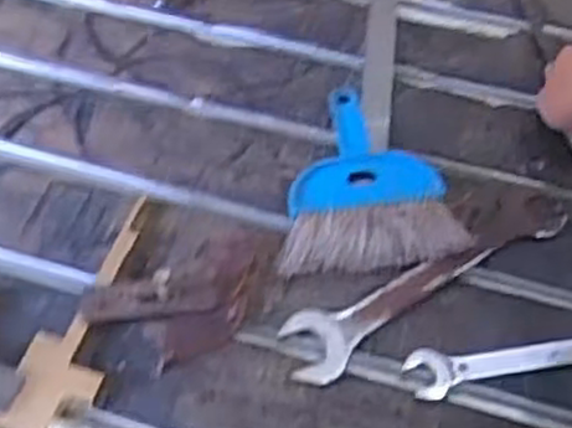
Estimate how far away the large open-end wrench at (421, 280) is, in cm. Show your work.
Edge pixels: (291, 378), (554, 202)
Actual span across the view ≈ 23.9 cm
Apparent span = √((554 − 291)² + (378 − 202)²) = 316 px
Focal length ≈ 890 px
Depth = focal length × actual span ÷ apparent span = 890 × 23.9 ÷ 316 = 67.3 cm
